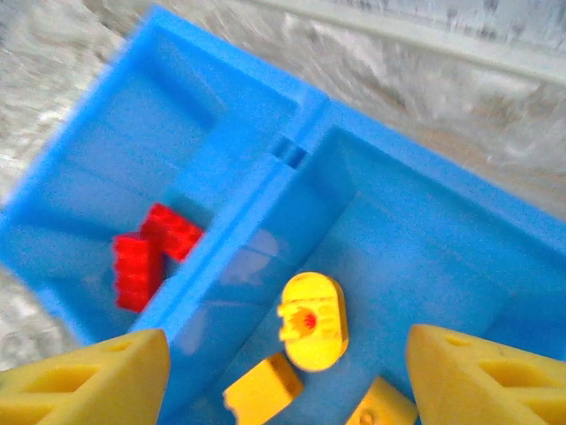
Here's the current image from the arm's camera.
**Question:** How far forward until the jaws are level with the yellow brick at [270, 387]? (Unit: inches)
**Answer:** 3.4 in

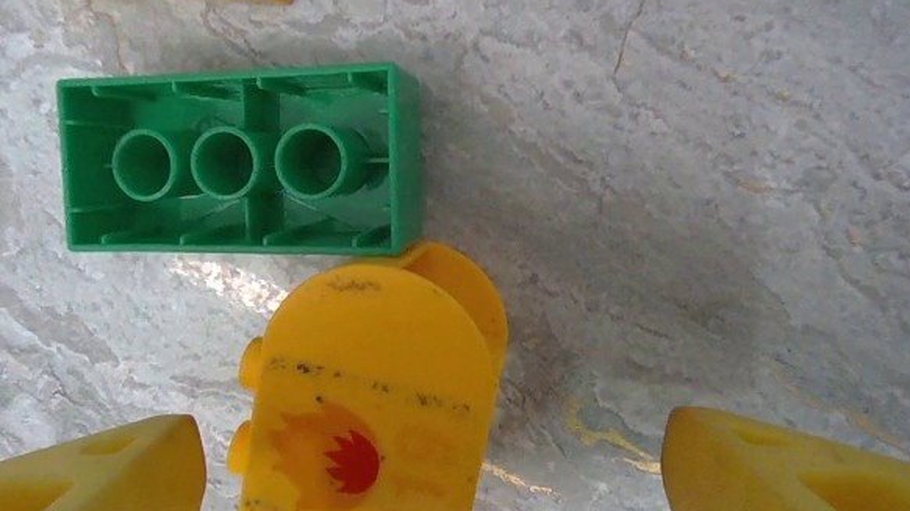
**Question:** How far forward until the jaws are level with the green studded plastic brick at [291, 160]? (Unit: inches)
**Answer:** 1.2 in

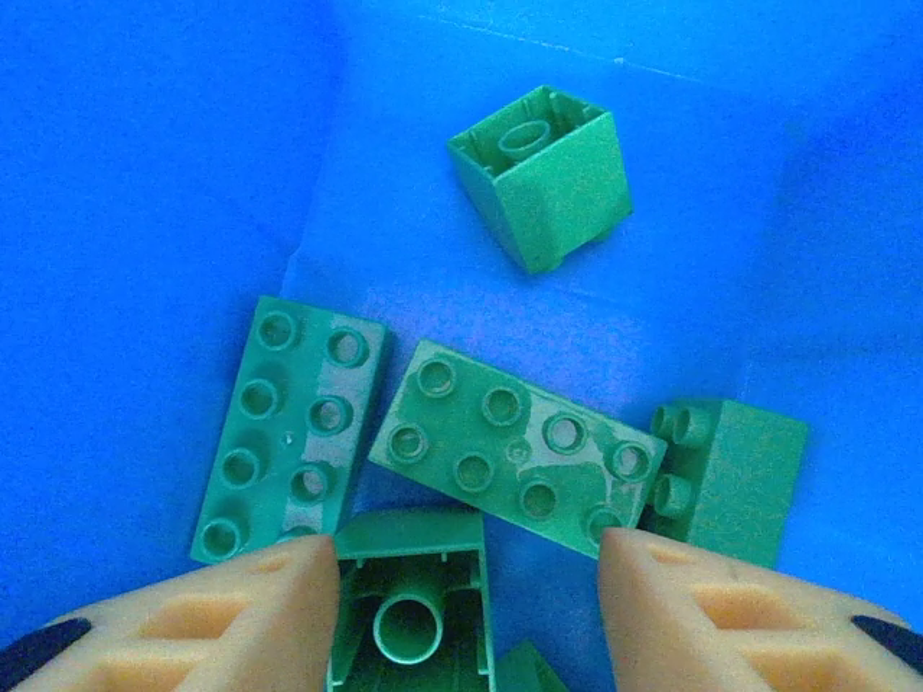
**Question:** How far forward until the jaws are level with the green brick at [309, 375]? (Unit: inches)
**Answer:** 1.8 in

